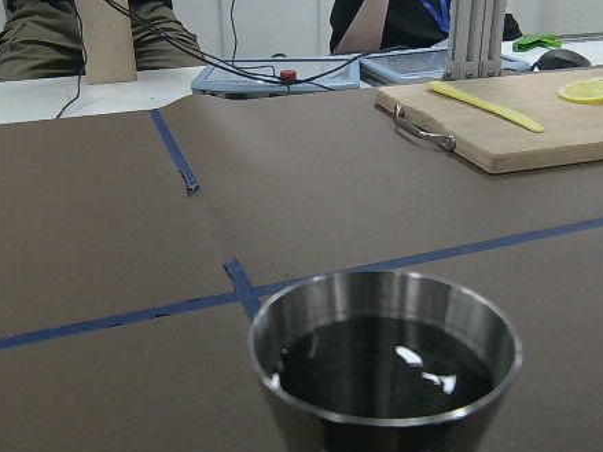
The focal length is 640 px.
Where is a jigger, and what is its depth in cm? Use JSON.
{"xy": [383, 368], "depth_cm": 20.7}
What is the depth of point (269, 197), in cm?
48.1
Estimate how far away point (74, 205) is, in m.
0.470
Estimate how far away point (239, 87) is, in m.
1.105
